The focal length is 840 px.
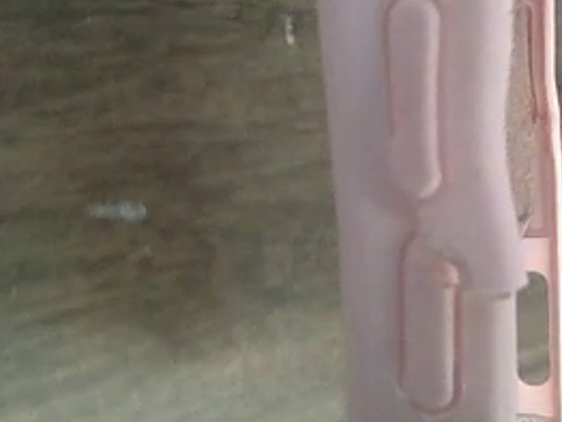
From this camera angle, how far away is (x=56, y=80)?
6.10 inches

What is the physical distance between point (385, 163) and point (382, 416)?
0.016 meters

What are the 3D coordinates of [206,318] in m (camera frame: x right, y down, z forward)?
(-0.014, 0.021, 0.171)

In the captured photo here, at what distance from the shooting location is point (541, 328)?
0.695ft

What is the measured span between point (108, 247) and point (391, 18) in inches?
4.73

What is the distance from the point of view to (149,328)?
0.166m

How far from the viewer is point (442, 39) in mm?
48

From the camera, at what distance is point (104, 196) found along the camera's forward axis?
160mm

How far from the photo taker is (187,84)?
0.165m

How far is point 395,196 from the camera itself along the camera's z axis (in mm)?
50

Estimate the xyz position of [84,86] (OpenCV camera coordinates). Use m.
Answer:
(-0.034, -0.022, 0.157)

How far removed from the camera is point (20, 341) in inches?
6.13

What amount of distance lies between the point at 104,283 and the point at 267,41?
0.057 meters

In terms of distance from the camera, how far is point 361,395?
0.178 feet

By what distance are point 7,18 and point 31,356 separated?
0.059 meters

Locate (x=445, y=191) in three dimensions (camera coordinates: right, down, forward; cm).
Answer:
(1.0, -0.1, 4.9)
